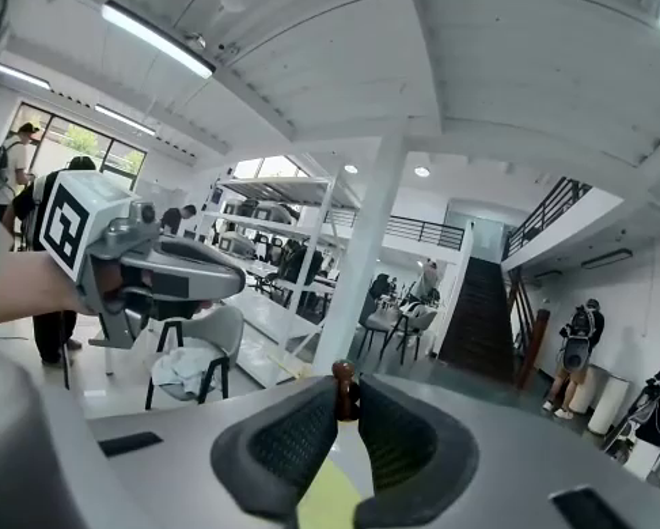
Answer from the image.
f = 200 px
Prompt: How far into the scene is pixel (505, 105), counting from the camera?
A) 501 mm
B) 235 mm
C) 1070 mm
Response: C

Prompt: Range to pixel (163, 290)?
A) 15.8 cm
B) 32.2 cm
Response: A

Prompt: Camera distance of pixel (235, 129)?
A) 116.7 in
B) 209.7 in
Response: A

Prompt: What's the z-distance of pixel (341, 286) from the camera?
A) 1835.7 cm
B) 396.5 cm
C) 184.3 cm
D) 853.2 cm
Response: C

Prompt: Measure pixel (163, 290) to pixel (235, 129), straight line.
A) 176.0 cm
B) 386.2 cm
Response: B

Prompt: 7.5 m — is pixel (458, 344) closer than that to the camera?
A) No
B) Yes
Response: B

